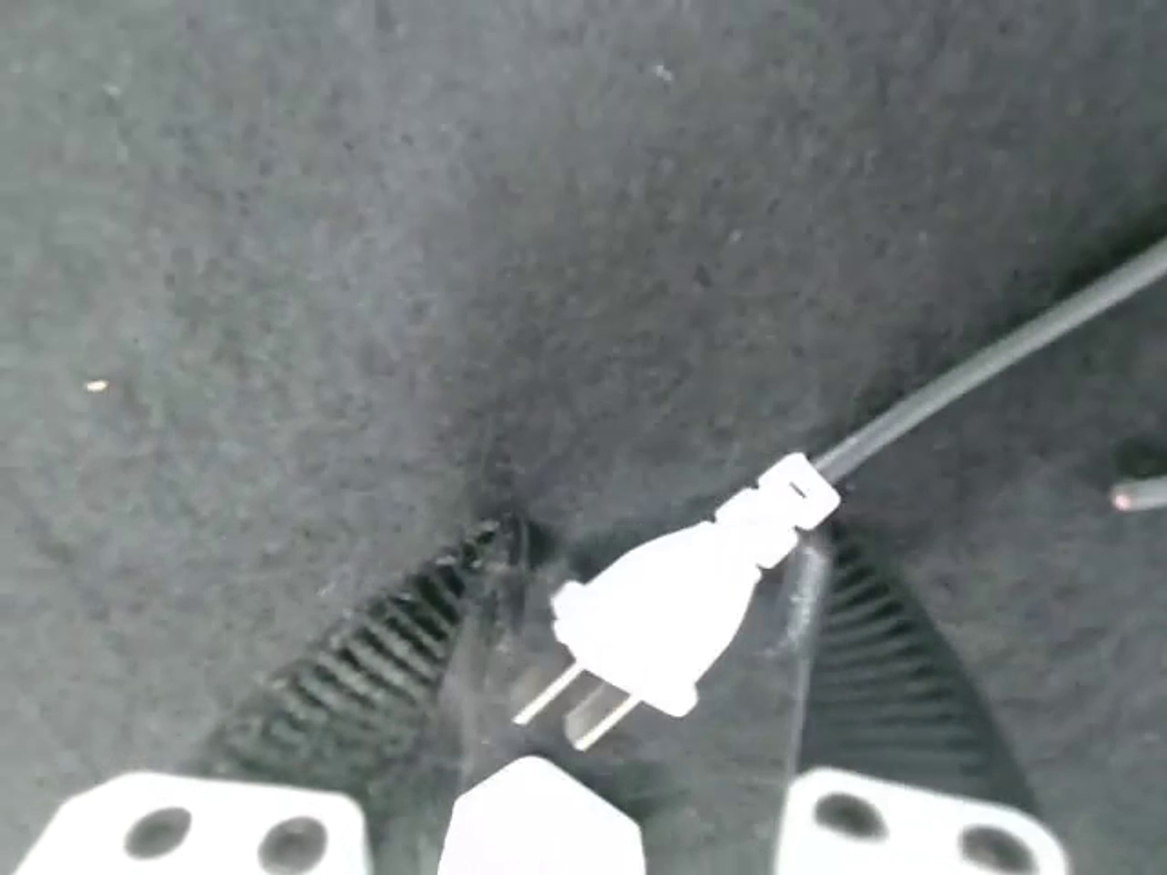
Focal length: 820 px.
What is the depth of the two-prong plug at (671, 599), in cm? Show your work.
Actual size: about 2.2 cm
Edge pixels: (641, 545), (710, 667)
Size in pixels = sqrt((710 - 641)^2 + (667 - 545)^2) = 140 px
Distance = focal length * actual size / size in pixels = 820 * 2.2 / 140 = 12.9 cm
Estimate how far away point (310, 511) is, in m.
0.12
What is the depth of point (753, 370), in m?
0.11
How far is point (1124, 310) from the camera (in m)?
0.11
